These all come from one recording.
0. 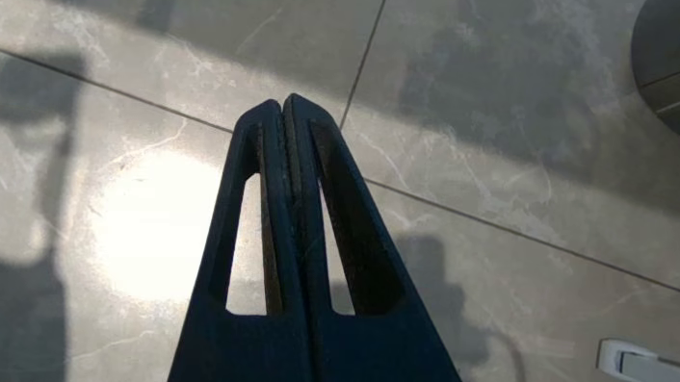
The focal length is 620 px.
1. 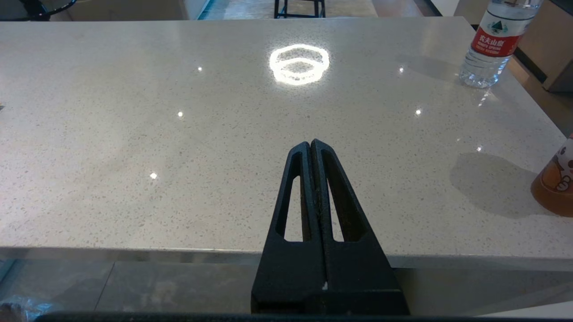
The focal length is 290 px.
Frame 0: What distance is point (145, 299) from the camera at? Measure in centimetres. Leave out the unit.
62.5
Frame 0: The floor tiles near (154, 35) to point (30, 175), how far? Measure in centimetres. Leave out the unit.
20.6
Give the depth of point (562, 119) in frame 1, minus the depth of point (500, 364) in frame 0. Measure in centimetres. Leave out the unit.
108.2
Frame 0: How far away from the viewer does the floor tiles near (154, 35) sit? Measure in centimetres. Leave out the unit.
65.0
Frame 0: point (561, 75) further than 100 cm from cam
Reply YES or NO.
NO
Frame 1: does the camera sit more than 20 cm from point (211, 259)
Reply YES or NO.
YES
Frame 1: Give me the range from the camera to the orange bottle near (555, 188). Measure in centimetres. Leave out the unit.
32.8
